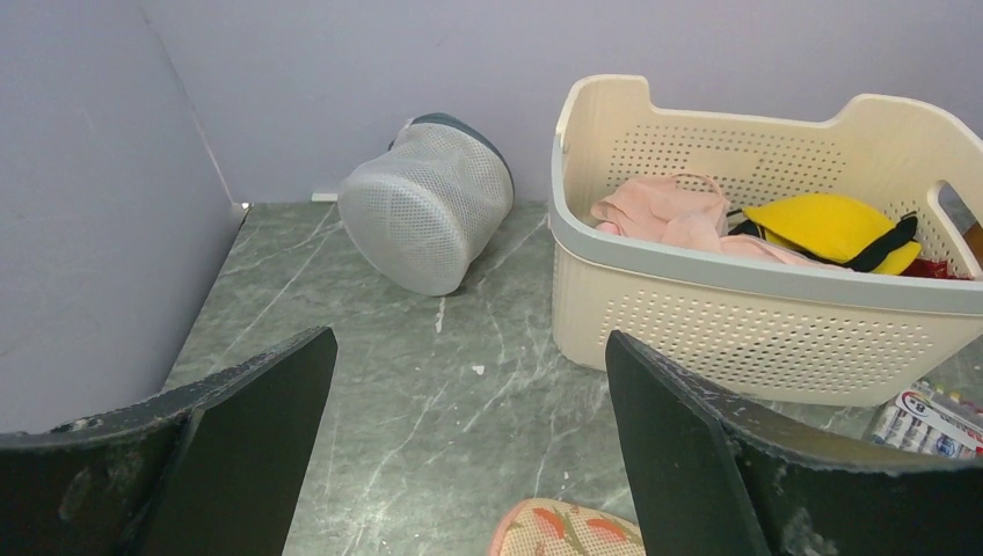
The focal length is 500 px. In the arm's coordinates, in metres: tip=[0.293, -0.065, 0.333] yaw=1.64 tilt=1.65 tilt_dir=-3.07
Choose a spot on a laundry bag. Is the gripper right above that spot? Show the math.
Laundry bag: pixel (424, 199)
Spot straight below the gripper: below the picture
Error right in the picture ≈ -0.062 m
Error up in the picture ≈ 0.297 m
Picture right, in the arm's axes = (cos(yaw), sin(yaw)) = (cos(1.64), sin(1.64)) = (-0.069, 0.998)
Picture up, in the arm's axes = (-sin(yaw), cos(yaw)) = (-0.998, -0.069)
Move = error right × picture right + error up × picture up = -0.062 × (-0.069, 0.998) + 0.297 × (-0.998, -0.069) = (-0.292, -0.082) m
New position = tip + move = (0.293, -0.065) + (-0.292, -0.082) = (0.001, -0.147) m
Distance to move = √((-0.292)² + (-0.082)²) = 0.303 m
Lined up (within 0.02 m)? 0.303 ≥ 0.02, so no
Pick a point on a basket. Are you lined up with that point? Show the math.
Basket: pixel (803, 335)
Spot straight below the gripper: below the picture
Error right in the picture ≈ 0.251 m
Error up in the picture ≈ 0.153 m
Picture right, in the arm's axes = (cos(yaw), sin(yaw)) = (cos(1.64), sin(1.64)) = (-0.069, 0.998)
Picture up, in the arm's axes = (-sin(yaw), cos(yaw)) = (-0.998, -0.069)
Move = error right × picture right + error up × picture up = 0.251 × (-0.069, 0.998) + 0.153 × (-0.998, -0.069) = (-0.170, 0.240) m
New position = tip + move = (0.293, -0.065) + (-0.170, 0.240) = (0.123, 0.175) m
Distance to move = √((-0.170)² + 0.240²) = 0.294 m
Lined up (within 0.02 m)? 0.294 ≥ 0.02, so no
